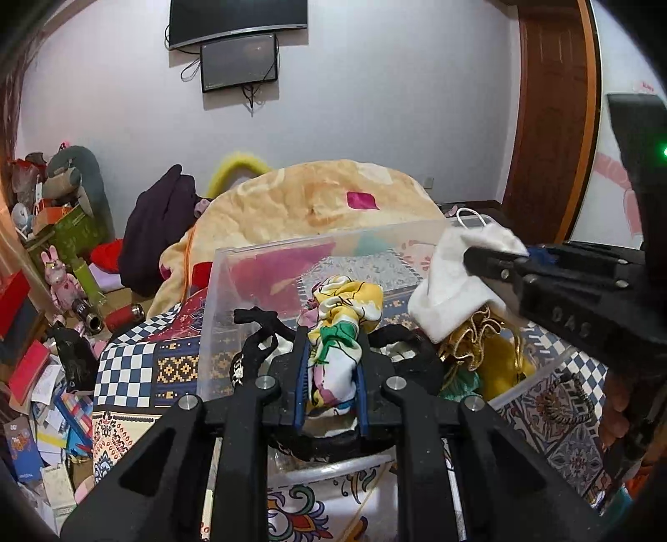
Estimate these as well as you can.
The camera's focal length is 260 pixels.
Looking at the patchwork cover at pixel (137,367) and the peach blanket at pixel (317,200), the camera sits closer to the patchwork cover.
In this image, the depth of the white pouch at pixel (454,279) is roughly 14 centimeters.
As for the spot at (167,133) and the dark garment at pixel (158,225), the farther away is the spot at (167,133).
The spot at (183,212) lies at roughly 66 centimeters from the camera.
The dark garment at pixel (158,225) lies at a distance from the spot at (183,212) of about 9 centimeters.
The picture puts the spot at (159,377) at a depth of 17 centimeters.
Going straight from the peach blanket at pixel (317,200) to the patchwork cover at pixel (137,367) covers 58 centimeters.
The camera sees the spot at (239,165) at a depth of 129 centimeters.
